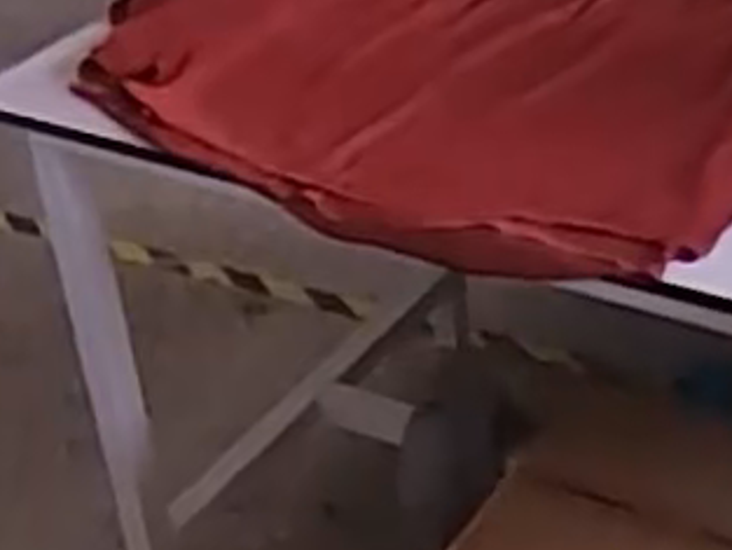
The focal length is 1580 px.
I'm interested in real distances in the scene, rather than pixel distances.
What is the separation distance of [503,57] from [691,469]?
1.644ft

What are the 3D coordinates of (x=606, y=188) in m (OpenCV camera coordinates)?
(0.212, -0.076, 1.381)

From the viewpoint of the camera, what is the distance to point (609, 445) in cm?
177.6

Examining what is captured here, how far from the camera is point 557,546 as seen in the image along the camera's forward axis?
1.717m

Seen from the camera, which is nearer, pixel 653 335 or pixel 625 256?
pixel 625 256

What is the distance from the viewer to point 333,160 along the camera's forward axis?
143.6cm

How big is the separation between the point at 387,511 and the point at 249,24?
0.804m

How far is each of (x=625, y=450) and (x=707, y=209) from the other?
49.1cm

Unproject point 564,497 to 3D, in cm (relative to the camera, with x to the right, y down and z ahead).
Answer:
(22.2, 24.8, 175.8)

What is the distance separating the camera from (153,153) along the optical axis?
1512mm

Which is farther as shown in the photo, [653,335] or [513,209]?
[653,335]

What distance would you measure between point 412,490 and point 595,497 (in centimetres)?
49.8

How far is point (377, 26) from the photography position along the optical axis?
1.701 meters

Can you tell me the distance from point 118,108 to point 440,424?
2.543 ft

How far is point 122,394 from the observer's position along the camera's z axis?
181.3cm

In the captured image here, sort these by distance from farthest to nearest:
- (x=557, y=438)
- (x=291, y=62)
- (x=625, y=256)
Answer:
(x=557, y=438), (x=291, y=62), (x=625, y=256)

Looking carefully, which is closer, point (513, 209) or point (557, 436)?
point (513, 209)

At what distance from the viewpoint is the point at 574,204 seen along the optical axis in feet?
4.562

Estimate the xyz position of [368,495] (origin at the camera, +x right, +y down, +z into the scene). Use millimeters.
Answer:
(4, 308, 2227)

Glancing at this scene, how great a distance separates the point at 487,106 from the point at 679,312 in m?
0.353

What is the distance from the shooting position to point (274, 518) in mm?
2252

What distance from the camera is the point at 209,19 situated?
5.543ft

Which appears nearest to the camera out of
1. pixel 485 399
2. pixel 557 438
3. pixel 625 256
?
pixel 625 256
